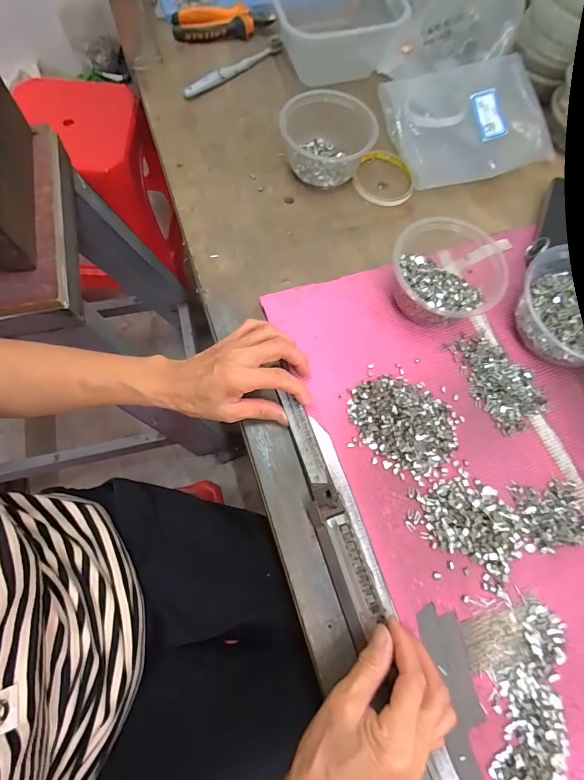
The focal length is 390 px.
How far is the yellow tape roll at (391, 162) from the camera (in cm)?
51.1
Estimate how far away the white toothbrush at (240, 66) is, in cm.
55.8
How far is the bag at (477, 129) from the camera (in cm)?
52.5
